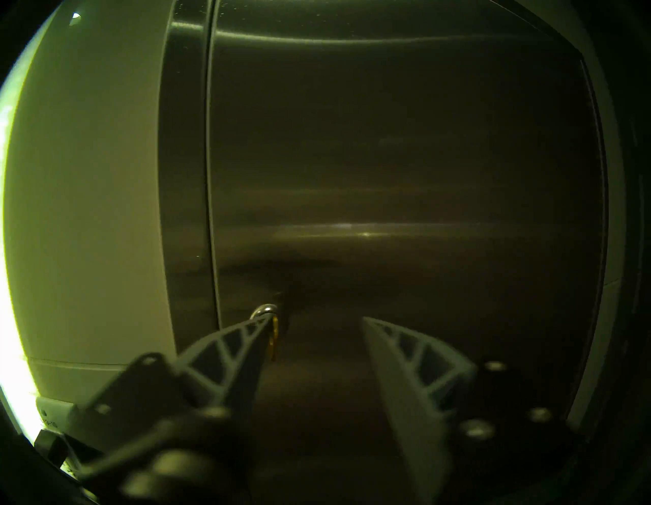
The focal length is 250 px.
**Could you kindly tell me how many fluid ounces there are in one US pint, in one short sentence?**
One US pint contains 16 US fluid ounces.

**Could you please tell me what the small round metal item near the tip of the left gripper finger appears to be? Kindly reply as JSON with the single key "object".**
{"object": "lock with a key in it"}

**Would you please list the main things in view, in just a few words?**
Metal panel, lock, key, gripper fingers, pale side panel

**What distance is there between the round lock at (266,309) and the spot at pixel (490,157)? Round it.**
Around 0.17 m, point to point.

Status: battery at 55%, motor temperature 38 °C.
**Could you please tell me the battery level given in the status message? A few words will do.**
Battery at 55%

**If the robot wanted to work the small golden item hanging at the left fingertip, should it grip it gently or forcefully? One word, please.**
Gently

